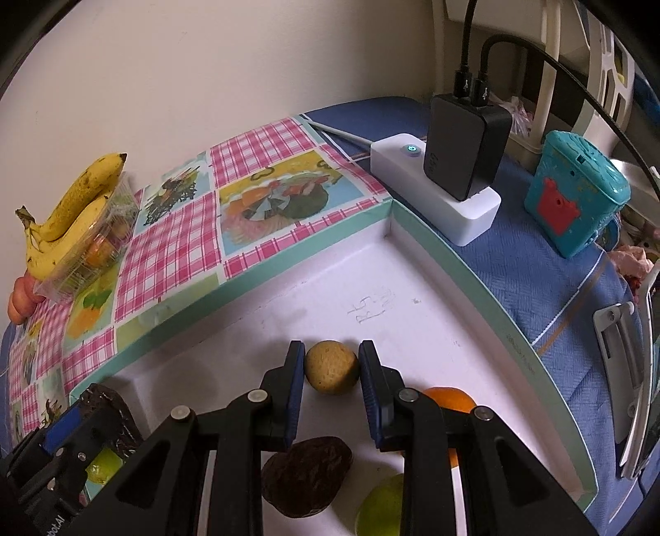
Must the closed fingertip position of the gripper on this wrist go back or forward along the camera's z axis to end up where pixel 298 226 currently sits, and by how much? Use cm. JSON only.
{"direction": "forward", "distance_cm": 4.7}

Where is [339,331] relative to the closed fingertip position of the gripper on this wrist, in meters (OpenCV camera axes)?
(0.005, -0.010, 0.008)

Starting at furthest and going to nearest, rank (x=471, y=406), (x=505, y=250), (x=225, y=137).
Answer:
(x=225, y=137), (x=505, y=250), (x=471, y=406)

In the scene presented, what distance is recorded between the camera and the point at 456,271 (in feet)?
0.396

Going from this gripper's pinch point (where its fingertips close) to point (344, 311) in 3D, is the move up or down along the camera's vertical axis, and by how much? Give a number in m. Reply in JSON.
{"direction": "up", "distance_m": 0.021}

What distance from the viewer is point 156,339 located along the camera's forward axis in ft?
0.421

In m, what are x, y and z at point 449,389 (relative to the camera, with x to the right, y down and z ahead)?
(0.052, 0.045, 0.093)

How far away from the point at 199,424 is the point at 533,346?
0.172 meters

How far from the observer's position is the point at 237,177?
24.7 centimetres

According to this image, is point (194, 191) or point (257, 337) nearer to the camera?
point (257, 337)

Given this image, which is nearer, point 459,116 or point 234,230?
point 459,116

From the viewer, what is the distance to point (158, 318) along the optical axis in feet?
0.513

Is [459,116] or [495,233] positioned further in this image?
[495,233]

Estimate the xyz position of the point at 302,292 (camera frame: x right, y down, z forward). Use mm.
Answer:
(-15, 6, 152)

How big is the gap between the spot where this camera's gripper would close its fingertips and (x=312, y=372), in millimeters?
21

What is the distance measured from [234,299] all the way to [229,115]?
11.69 inches

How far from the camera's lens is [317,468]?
8.2 centimetres

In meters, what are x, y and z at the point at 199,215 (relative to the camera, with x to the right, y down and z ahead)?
(-0.128, -0.067, 0.220)

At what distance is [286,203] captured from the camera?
0.631 feet

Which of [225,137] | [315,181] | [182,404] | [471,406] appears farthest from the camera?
[225,137]

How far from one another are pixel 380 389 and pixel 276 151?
10.65 inches

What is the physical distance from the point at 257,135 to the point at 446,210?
26.1 centimetres

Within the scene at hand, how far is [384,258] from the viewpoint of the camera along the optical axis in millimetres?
156

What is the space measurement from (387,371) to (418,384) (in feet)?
0.113

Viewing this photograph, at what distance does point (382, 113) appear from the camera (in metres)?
0.291

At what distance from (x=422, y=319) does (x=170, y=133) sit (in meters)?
0.381

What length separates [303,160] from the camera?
24.1 centimetres
